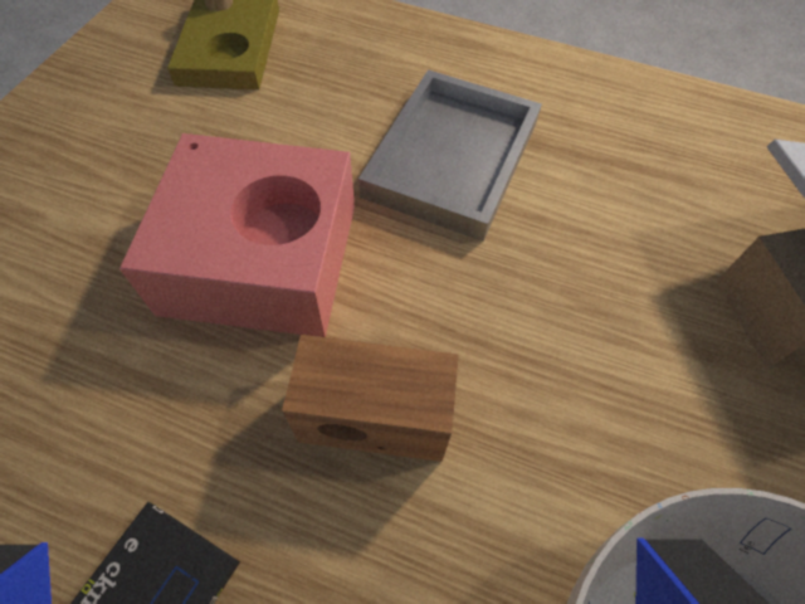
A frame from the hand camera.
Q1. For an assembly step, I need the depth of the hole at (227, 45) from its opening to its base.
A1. 0.4 in

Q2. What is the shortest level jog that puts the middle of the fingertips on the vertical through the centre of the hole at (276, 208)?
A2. 6.4 in

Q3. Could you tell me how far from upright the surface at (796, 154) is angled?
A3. 73°

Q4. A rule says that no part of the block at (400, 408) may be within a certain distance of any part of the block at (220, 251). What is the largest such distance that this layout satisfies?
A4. 0.7 in

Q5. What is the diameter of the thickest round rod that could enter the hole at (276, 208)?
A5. 1.6 in

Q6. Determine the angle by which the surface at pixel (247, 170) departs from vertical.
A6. 90°

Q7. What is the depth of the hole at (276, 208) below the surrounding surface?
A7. 0.8 in

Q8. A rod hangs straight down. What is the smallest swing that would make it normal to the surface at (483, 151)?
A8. 0°

